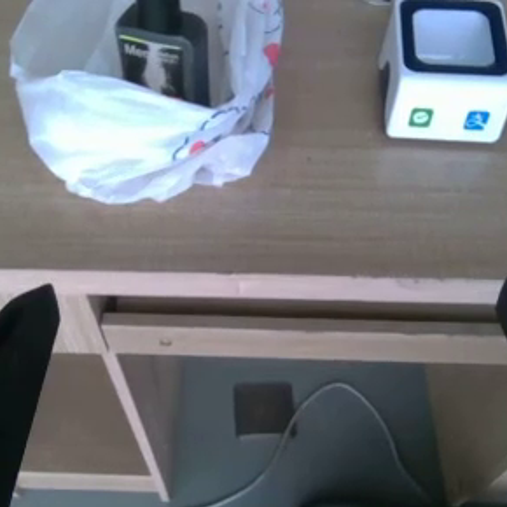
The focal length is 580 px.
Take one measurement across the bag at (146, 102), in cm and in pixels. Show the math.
Real size ≈ 19.7 cm
Endpoints: (20, 102), (271, 102)
Apparent size = 271 − 20 = 251 px
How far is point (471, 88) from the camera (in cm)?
44.7
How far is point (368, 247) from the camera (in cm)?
42.4
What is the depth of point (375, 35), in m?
0.57
